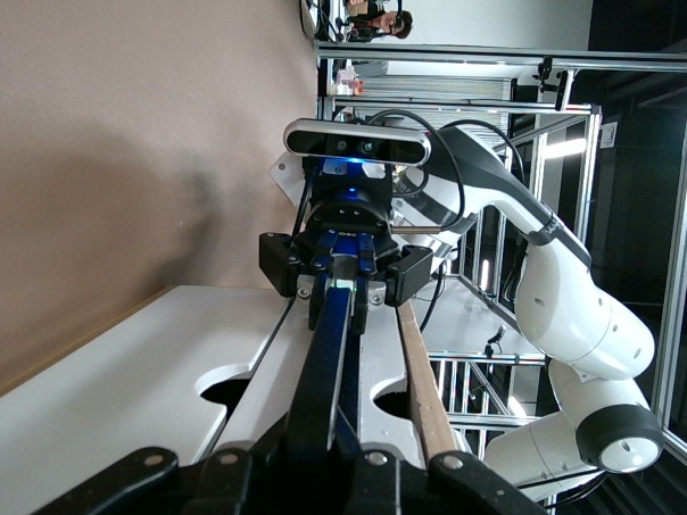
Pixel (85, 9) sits 26.0 centimeters from the camera.
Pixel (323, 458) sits 11.7 centimeters from the camera.
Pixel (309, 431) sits 12.5 centimeters from the camera.
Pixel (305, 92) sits 117.4 centimeters from the camera.
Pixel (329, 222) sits 33.5 centimeters from the camera.
